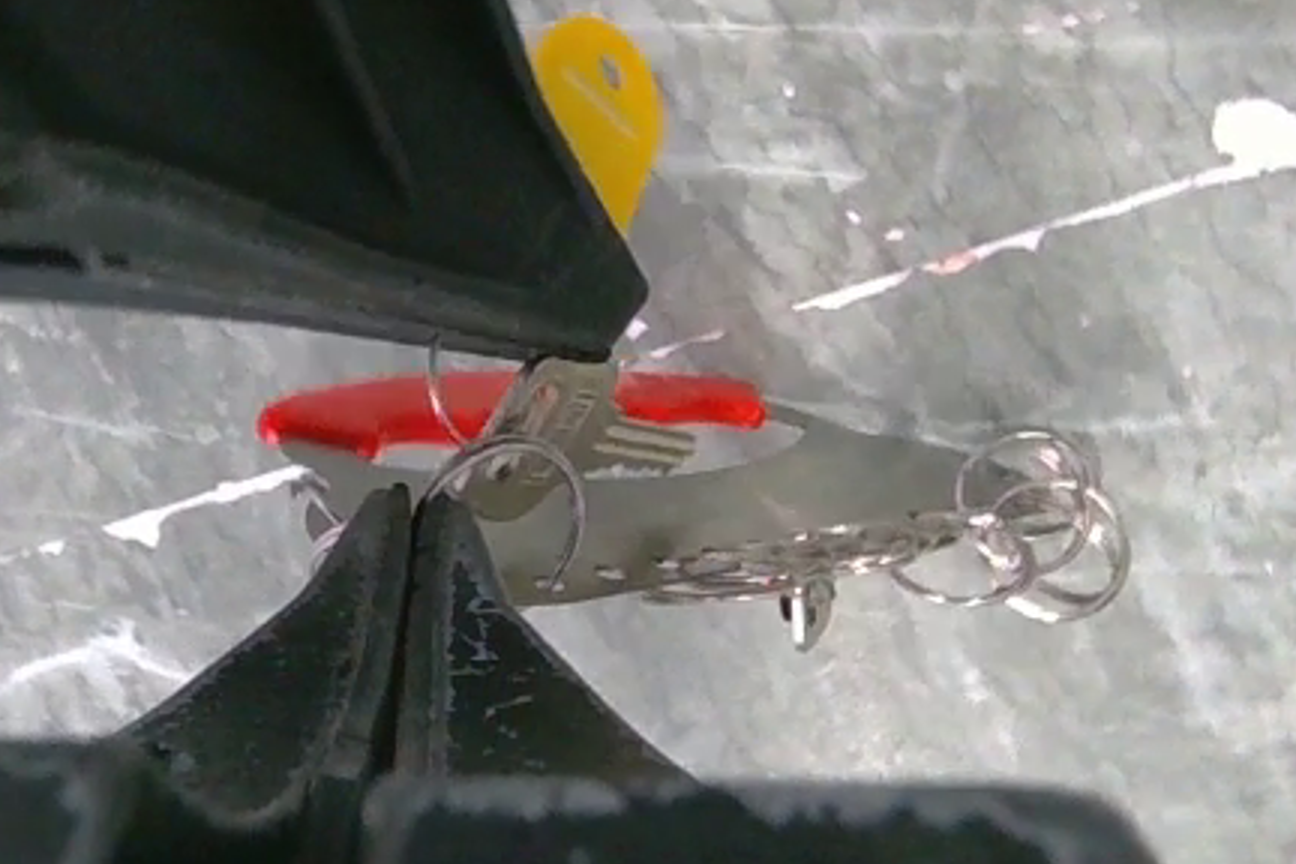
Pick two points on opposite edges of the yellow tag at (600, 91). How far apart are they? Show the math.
Actual size ≈ 2.3 cm
Endpoints: (564, 21), (646, 177)
Apparent size = √((646 - 564)² + (177 - 21)²) = 176 px
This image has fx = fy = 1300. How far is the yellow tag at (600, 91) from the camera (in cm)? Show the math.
Depth = focal length × actual size / apparent size = 1300 × 2.3 / 176 = 17.0 cm
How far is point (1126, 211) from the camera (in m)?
0.240
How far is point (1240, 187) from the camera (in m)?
0.231
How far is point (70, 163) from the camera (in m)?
0.099
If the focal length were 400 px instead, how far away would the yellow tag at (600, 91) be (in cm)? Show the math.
Depth = focal length × actual size / apparent size = 400 × 2.3 / 176 = 5.2 cm
